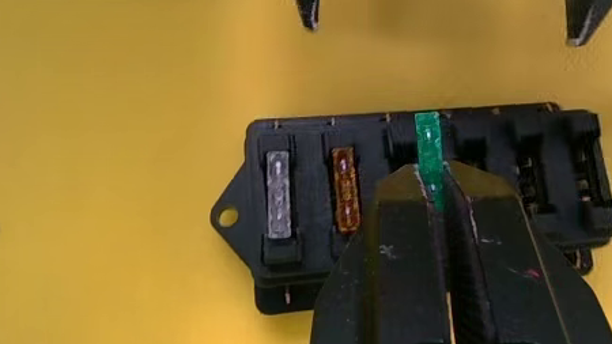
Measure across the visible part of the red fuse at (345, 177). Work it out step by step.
Physical size ≈ 2.1 cm
Edges: (343, 147), (349, 232)
Apparent size = √((349 - 343)² + (232 - 147)²) = 85 px
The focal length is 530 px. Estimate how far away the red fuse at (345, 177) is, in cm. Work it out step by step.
Depth = focal length × physical size / apparent size = 530 × 2.1 / 85 = 13.1 cm
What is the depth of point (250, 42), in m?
0.160
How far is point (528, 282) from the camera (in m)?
0.064
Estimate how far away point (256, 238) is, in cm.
12.4
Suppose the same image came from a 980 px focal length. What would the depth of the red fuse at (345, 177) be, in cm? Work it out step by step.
Depth = focal length × physical size / apparent size = 980 × 2.1 / 85 = 24.2 cm
